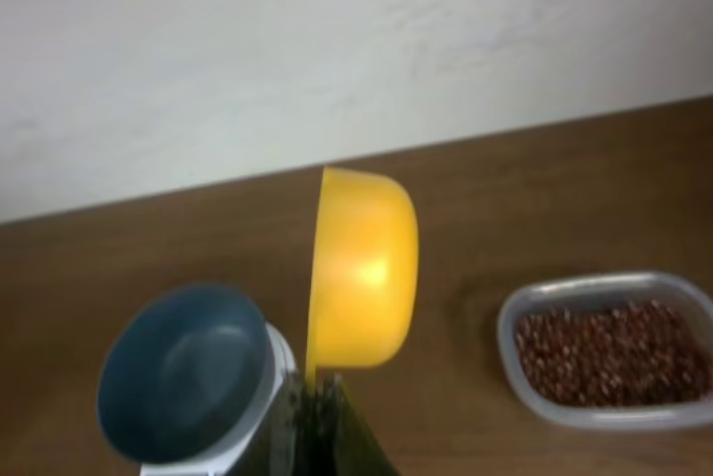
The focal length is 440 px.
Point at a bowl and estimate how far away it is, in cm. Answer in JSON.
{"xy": [588, 293], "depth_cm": 37.4}
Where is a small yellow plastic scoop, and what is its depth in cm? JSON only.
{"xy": [366, 240], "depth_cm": 9.3}
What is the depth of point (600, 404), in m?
0.335
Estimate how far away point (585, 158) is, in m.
0.546
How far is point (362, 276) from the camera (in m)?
0.092
